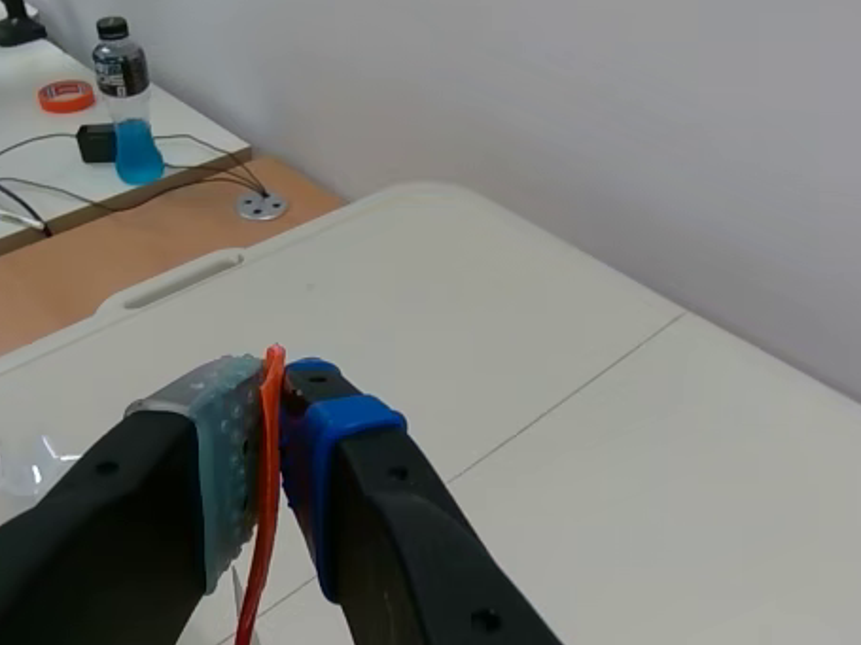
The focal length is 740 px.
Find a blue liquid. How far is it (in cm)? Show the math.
Pixel: (139, 161)
Edges: (140, 120), (140, 184)
Span in pixels = 184 - 120 = 64 px
Physical span ~ 8.9 cm
Depth = focal length * physical span / span in pixels = 740 * 8.9 / 64 = 102.9 cm
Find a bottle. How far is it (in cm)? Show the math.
Pixel: (122, 72)
Edges: (111, 18), (144, 181)
Span in pixels = sqrt((144 - 111)**2 + (181 - 18)**2) = 166 px
Physical span ~ 21.9 cm
Depth = focal length * physical span / span in pixels = 740 * 21.9 / 166 = 97.6 cm
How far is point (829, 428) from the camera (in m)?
0.477
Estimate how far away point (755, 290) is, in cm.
63.8
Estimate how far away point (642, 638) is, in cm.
37.8
